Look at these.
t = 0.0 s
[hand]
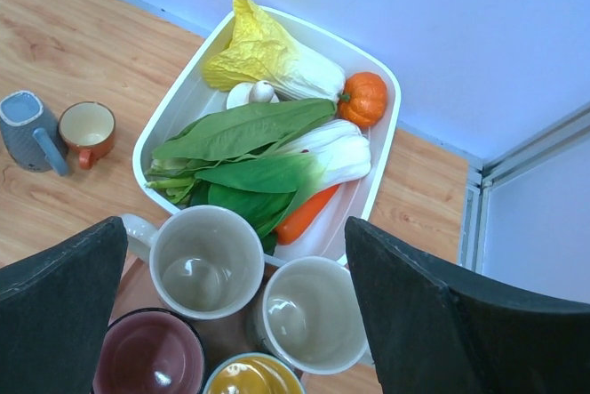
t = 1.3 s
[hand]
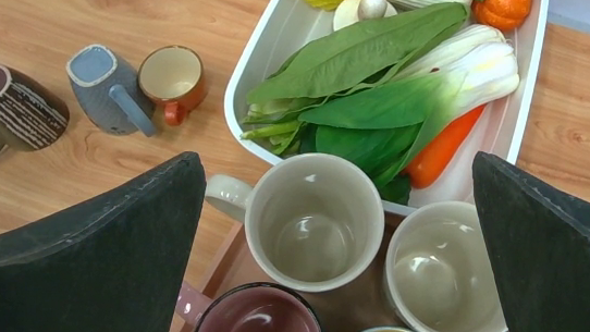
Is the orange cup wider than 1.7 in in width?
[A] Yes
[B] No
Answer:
A
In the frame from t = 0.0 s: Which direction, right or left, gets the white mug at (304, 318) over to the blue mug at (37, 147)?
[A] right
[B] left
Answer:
B
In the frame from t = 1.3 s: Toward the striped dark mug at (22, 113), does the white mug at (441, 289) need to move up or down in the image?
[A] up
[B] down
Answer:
A
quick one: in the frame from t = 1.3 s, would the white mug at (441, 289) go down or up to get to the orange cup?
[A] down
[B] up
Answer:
B
